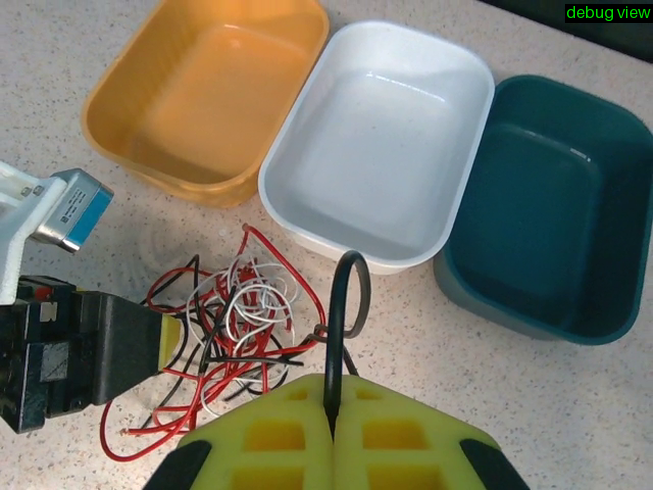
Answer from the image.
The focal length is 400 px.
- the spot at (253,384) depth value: 33.0 cm
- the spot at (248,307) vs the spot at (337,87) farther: The spot at (337,87)
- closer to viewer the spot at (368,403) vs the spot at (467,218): The spot at (368,403)
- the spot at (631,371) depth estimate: 35.9 cm
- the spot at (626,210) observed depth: 36.5 cm
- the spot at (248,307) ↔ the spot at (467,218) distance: 22.8 cm
